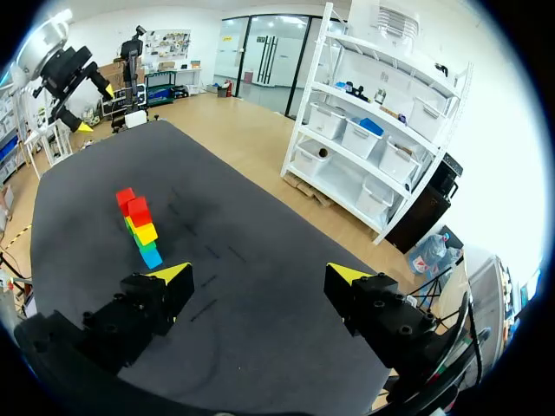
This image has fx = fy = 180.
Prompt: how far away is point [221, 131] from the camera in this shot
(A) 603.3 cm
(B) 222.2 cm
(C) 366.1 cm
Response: B

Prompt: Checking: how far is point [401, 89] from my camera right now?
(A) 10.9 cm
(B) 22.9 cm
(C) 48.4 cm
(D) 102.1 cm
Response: D

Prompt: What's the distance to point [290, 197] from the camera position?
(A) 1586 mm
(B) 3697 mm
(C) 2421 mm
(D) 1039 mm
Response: A

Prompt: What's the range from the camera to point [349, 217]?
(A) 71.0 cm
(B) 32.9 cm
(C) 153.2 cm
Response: C

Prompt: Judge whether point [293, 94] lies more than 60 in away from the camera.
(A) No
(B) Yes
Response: B

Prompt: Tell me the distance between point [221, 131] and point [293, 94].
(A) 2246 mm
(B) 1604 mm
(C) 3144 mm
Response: B

